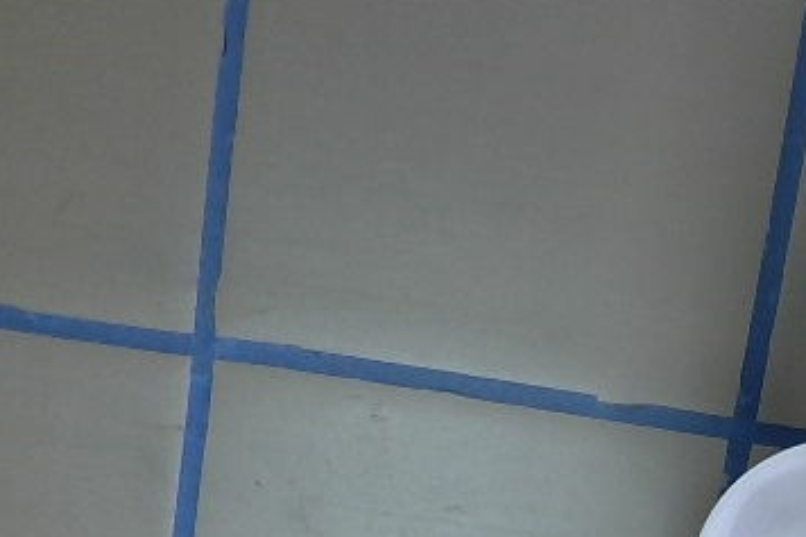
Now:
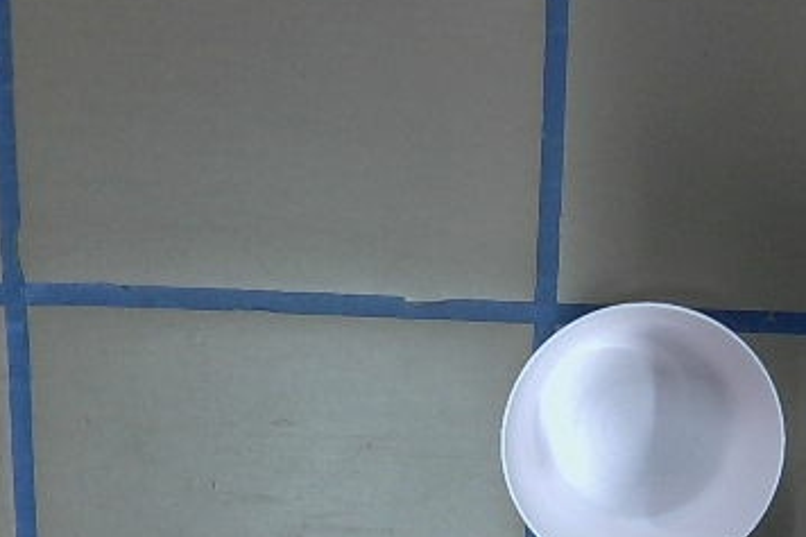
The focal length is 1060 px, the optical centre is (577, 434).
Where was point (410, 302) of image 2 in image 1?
[603, 402]
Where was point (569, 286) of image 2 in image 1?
[771, 407]
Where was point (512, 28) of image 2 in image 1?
[750, 137]
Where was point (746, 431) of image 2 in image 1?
out of view
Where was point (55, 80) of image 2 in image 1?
[278, 140]
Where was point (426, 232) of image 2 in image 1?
[630, 333]
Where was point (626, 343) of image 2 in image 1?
out of view
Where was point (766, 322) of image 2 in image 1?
out of view
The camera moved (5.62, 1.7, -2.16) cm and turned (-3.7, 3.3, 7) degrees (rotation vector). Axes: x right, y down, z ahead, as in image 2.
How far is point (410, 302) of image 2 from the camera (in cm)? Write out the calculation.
In image 1: (603, 402)
Lens distortion: small
Without the rotation = (603, 402) rotated by (3.7, -3.3, -7) degrees = (534, 334)
Parallax in x = 534 - 410 = 124 px
Pixels from centre = 534 - 577 = -43 px
Depth = (focal length * move right - pixels from centre * move ahead) / parallax = (1060 * 5.62 - (-43) * (-2.16)) / 124 = (5957.2 - 92.88) / 124 = 5864.32 / 124 = 47.3 cm
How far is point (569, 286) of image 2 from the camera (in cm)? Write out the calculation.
In image 1: (771, 407)
Lens distortion: small
Without the rotation = (771, 407) rotated by (3.7, -3.3, -7) degrees = (700, 319)
Parallax in x = 700 - 569 = 131 px
Pixels from centre = 700 - 577 = 123 px
Depth = (focal length * move right - pixels from centre * move ahead) / parallax = (1060 * 5.62 - 123 * (-2.16)) / 131 = (5957.2 - (-265.68)) / 131 = 6222.88 / 131 = 47.5 cm
